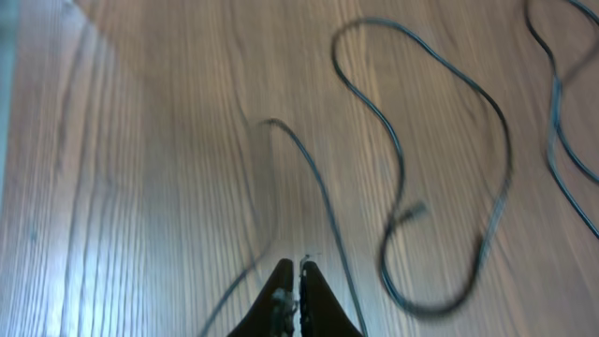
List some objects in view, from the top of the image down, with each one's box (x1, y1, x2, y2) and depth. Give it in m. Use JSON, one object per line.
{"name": "black cable", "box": [524, 0, 599, 239], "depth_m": 0.395}
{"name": "black cable", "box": [331, 17, 513, 318], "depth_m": 0.329}

